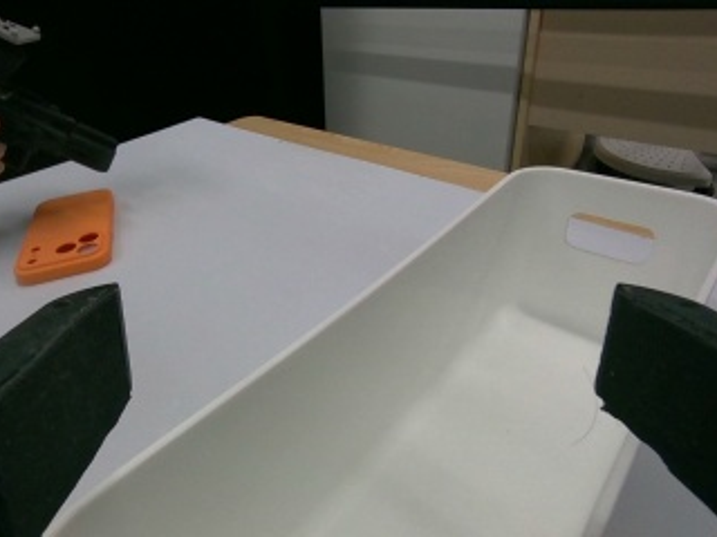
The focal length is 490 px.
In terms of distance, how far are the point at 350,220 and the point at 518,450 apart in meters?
0.249

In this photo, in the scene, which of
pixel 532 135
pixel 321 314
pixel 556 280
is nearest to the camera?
pixel 556 280

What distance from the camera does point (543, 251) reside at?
0.287m

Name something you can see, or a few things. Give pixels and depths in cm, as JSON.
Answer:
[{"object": "case", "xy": [68, 236], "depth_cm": 40.4}, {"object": "bin", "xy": [536, 370], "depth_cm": 27.2}]

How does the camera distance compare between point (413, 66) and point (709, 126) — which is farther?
point (413, 66)

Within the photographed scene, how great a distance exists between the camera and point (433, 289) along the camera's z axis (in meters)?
0.226

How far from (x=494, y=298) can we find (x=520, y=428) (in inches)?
3.20

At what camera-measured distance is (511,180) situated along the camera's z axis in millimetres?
258

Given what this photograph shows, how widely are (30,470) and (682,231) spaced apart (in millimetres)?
263

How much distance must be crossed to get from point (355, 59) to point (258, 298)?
1.568 m

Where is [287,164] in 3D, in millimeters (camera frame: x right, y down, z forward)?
(-81, -118, 547)

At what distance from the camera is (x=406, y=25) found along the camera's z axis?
1.545 metres

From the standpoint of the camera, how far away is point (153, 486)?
126 millimetres

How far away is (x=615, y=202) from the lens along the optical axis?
0.824 ft

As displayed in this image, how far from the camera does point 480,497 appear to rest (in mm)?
210

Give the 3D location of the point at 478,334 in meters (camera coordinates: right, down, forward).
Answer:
(0.069, 0.038, 0.289)

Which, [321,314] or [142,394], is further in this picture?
[321,314]

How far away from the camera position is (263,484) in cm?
16.6
